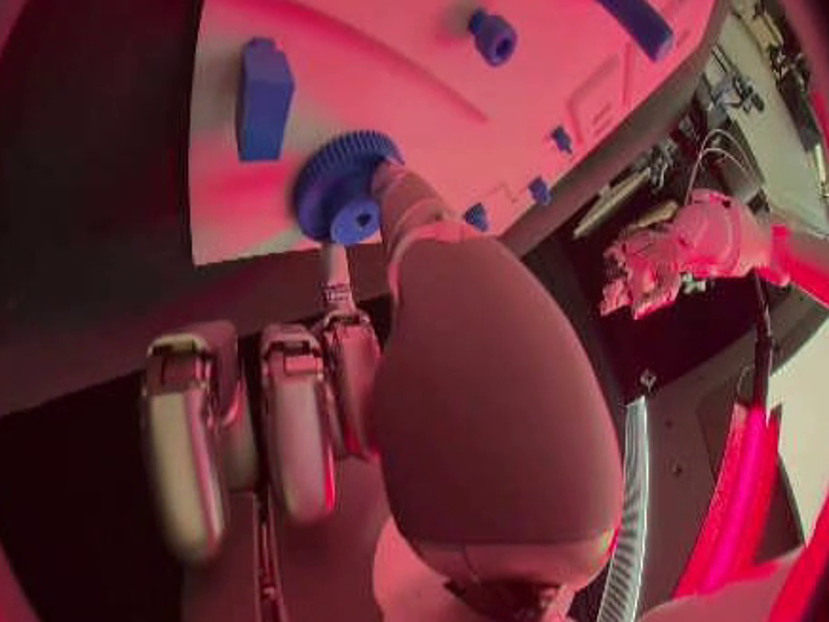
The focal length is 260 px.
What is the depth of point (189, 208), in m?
0.09
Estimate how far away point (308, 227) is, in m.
0.12
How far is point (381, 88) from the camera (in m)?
0.09
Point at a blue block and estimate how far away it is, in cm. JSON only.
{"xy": [265, 97], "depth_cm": 4.9}
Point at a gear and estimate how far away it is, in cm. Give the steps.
Pixel: (345, 185)
Opposite edges: (322, 243), (362, 130)
Size in the image = sqrt((362 - 322)**2 + (243 - 130)**2) = 120 px
Physical size ~ 5.2 cm
Depth = focal length * physical size / size in the image = 260 * 5.2 / 120 = 11.3 cm
